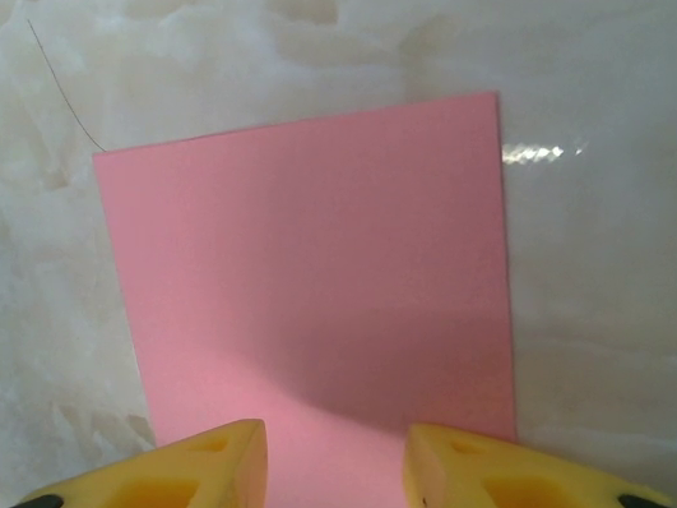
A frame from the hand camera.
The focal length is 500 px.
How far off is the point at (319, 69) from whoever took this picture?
Around 8.2 centimetres.
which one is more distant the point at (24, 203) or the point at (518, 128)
The point at (24, 203).
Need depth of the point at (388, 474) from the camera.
Around 9.5 centimetres.
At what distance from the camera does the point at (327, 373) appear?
Around 9.7 centimetres.
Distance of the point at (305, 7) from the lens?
Around 8.0 centimetres.
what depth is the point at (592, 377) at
Around 7.2 centimetres.
